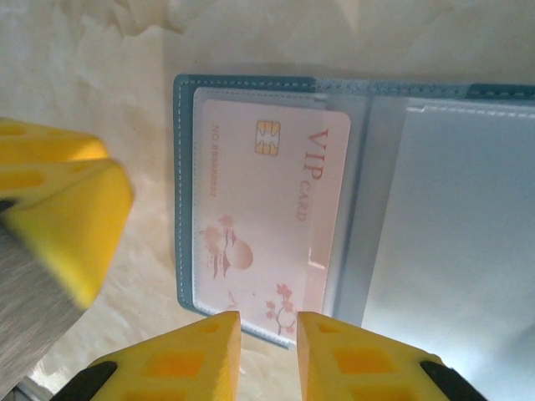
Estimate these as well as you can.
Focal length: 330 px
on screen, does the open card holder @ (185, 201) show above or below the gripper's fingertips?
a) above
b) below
a
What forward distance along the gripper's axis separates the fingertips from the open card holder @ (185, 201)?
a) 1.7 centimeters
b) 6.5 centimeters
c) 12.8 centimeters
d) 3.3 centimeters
b
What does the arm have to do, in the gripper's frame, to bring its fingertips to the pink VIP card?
0.1 centimeters to the right, then 1.8 centimeters up, then 4.6 centimeters forward.
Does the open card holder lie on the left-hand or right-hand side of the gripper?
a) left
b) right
a
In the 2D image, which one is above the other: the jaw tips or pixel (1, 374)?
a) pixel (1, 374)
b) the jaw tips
b
